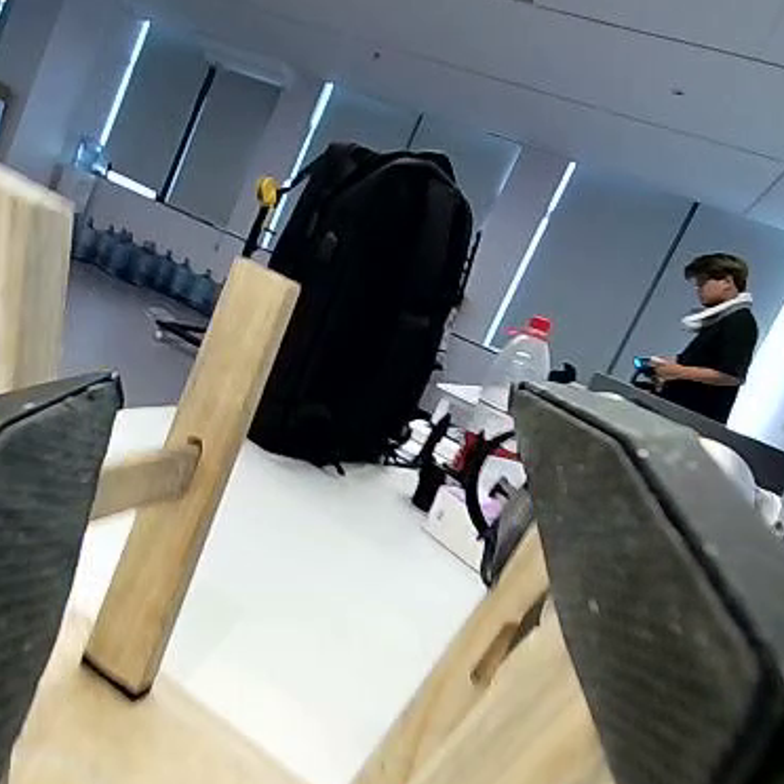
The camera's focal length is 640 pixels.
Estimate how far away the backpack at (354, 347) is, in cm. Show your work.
Physical size ~ 40.4 cm
Opposite edges: (335, 463), (386, 155)
Size in pixels = sqrt((386 - 335)**2 + (463 - 155)**2) = 312 px
Depth = focal length * physical size / size in pixels = 640 * 40.4 / 312 = 82.9 cm
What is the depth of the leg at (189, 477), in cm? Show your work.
Physical size ~ 21.6 cm
Opposite edges: (113, 682), (266, 272)
Size in pixels = sqrt((266 - 113)**2 + (682 - 272)**2) = 438 px
Depth = focal length * physical size / size in pixels = 640 * 21.6 / 438 = 31.6 cm
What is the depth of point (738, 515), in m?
0.062
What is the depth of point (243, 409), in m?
0.308
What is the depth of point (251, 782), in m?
0.289
